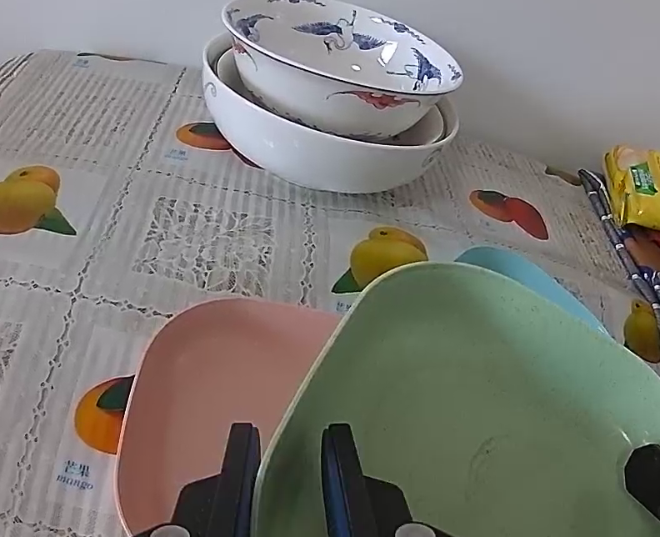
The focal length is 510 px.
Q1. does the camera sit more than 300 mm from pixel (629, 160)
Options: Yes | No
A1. Yes

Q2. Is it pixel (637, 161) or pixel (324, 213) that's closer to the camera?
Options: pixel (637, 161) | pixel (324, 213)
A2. pixel (324, 213)

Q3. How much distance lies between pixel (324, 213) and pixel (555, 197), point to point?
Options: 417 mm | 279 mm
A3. 279 mm

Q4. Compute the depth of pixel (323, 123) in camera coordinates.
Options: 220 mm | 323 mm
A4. 323 mm

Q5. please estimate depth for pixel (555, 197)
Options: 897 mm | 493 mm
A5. 493 mm

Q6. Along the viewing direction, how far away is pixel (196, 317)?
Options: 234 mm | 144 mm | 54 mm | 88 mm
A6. 234 mm

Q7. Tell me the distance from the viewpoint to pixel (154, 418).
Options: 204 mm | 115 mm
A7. 204 mm

